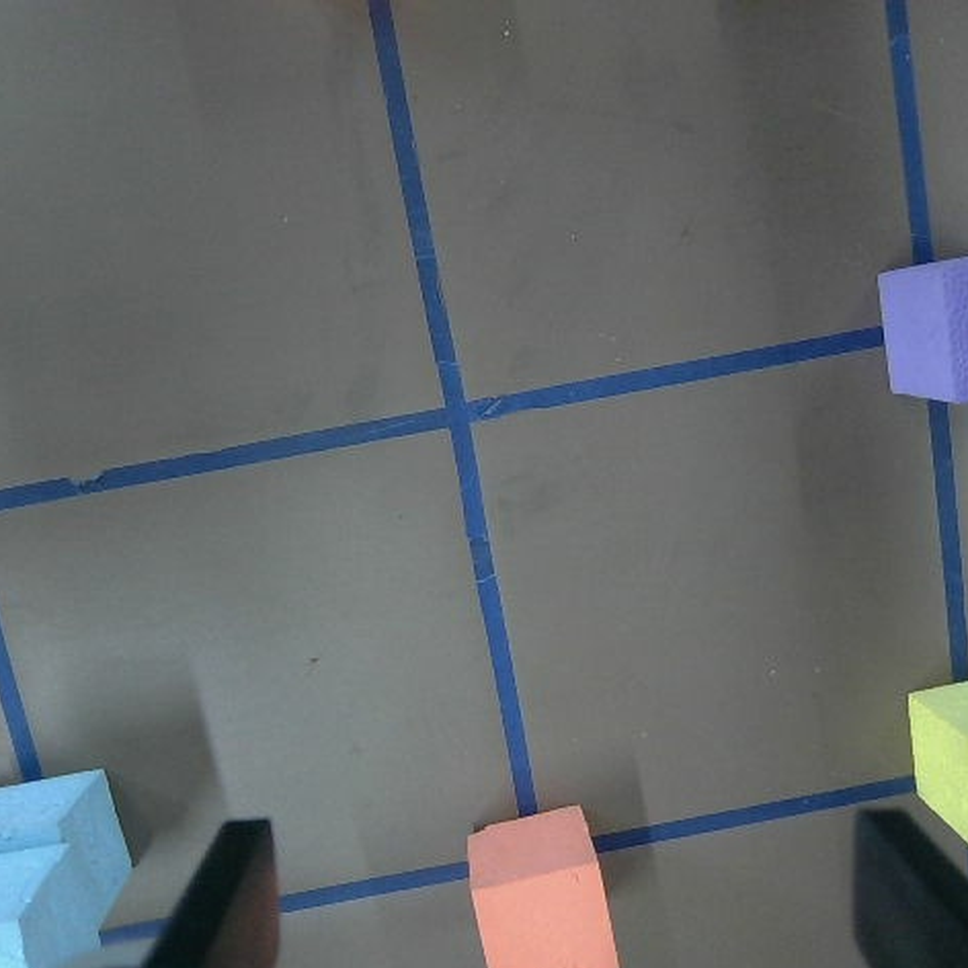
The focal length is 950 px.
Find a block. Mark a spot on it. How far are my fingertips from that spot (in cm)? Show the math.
Where the fingertips would meet: at (558, 835), depth ~ 16.0 cm
Block: at (536, 880), depth ~ 44.4 cm
Forward = object depth - fingertip depth = 44.4 - 16.0 = 28.4 cm
Right of the fingertips ~ 1.1 cm
Down from the fingertips ~ 12.3 cm
Distance = sqrt(forward**2 + right**2 + down**2) = sqrt(28.4**2 + 1.1**2 + 12.3**2) = 31.0 cm
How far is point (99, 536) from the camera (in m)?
0.467
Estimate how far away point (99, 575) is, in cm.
47.0
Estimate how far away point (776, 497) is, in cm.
47.9
